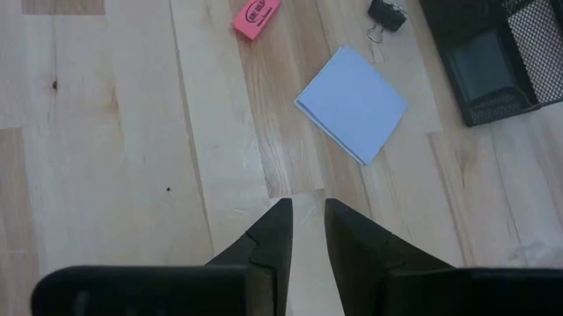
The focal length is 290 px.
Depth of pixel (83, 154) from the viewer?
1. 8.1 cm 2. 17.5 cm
2. 17.5 cm
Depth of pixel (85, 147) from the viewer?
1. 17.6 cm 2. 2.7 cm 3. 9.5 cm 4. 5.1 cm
1. 17.6 cm
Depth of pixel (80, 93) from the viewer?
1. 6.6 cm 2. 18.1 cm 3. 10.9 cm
2. 18.1 cm
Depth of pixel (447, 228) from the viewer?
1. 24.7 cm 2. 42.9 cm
1. 24.7 cm
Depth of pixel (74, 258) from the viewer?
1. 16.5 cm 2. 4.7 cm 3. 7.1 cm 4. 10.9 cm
1. 16.5 cm
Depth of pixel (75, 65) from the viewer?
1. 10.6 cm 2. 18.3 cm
2. 18.3 cm
